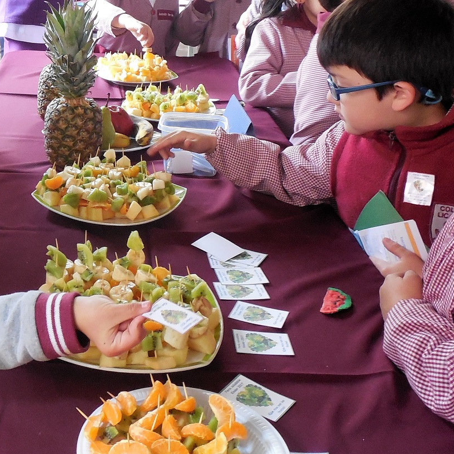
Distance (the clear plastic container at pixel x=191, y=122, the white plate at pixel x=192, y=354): 0.84 m
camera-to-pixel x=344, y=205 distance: 1.39 m
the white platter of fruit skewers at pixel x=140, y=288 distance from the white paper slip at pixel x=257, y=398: 0.22 m
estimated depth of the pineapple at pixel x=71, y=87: 1.53 m
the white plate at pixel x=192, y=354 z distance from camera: 0.97 m
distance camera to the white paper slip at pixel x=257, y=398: 0.93 m
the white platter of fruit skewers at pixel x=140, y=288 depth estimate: 1.04 m
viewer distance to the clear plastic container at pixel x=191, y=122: 1.73 m
